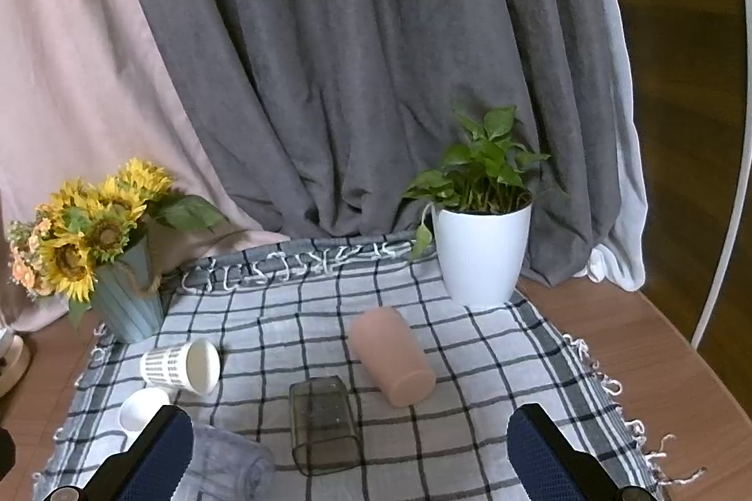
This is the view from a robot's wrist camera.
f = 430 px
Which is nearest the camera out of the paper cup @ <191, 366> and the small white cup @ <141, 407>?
small white cup
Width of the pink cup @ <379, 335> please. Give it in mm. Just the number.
64
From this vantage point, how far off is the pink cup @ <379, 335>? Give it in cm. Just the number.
49.2
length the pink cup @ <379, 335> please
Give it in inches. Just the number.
4.9
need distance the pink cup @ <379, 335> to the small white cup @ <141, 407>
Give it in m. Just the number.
0.294
